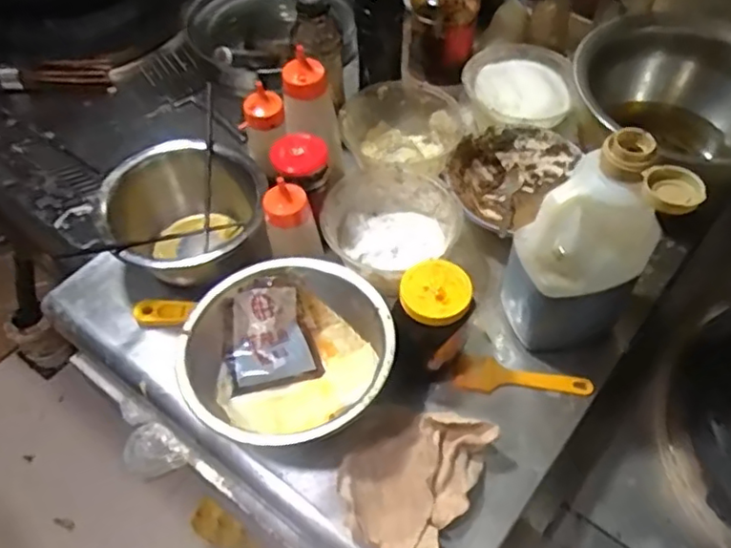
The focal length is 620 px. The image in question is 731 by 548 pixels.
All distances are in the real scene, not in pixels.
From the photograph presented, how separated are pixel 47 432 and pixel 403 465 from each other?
134.3 centimetres

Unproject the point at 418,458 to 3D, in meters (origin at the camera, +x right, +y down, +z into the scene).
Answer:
(0.055, 0.190, 0.625)

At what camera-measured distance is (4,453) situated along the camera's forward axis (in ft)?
5.252

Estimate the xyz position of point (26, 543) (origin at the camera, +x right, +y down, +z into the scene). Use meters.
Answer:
(-0.785, 0.628, 1.461)

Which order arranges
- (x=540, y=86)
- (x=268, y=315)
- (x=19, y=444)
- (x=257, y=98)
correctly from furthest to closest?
(x=19, y=444) → (x=540, y=86) → (x=257, y=98) → (x=268, y=315)

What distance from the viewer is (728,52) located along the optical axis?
29.96 inches

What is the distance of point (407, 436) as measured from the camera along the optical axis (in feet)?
2.106

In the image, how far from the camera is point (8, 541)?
1.465 meters

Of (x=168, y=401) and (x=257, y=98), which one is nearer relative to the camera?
(x=168, y=401)

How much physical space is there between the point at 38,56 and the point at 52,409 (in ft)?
3.036

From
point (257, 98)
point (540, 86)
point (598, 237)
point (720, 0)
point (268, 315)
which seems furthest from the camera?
point (720, 0)

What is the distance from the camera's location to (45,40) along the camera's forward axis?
1.161 meters

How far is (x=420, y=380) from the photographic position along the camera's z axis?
0.672 m

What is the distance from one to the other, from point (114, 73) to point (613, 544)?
3.755ft

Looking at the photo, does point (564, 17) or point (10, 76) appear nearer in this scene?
point (564, 17)

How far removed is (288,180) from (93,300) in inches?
11.28

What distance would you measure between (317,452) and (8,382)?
137.8 centimetres

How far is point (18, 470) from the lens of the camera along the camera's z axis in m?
1.578

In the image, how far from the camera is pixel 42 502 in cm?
153.2

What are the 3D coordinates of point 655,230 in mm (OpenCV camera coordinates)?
(278, -41, 583)

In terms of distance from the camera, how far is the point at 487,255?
0.803m

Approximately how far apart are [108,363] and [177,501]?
0.836 meters

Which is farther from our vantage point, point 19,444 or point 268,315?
point 19,444
